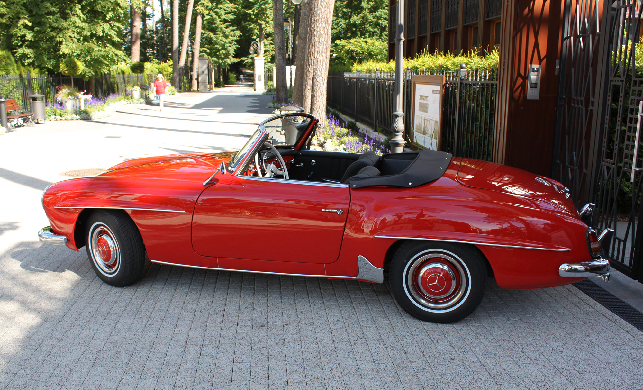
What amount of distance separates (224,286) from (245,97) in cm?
3431

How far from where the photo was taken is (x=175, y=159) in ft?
16.7

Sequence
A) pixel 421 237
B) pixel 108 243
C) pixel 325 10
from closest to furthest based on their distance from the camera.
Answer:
1. pixel 421 237
2. pixel 108 243
3. pixel 325 10

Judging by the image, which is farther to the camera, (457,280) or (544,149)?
(544,149)

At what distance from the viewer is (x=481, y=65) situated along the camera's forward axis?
329 inches

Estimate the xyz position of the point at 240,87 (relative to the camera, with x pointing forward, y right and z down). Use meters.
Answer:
(59.47, -9.42, -12.47)

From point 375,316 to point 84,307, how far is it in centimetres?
231

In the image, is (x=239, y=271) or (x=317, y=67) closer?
(x=239, y=271)

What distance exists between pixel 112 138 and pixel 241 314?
12.4 metres

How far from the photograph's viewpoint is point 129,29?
7812 cm

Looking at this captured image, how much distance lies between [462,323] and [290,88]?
33.5m

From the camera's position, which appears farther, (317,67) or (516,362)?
(317,67)

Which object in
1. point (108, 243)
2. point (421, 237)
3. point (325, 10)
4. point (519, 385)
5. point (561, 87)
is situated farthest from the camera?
point (325, 10)

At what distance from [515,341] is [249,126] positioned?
16063mm

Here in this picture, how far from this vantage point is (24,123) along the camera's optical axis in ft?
59.3

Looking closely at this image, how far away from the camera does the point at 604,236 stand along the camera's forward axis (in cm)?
380

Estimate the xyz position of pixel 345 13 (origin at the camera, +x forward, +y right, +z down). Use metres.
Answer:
(46.53, 2.21, -16.55)

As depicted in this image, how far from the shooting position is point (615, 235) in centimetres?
450

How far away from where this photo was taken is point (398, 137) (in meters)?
8.12

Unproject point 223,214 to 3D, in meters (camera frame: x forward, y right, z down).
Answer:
(3.98, -0.76, 0.15)

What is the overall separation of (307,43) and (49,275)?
1063 centimetres

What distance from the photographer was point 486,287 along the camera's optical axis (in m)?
3.76

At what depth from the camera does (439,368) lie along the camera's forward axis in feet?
10.5
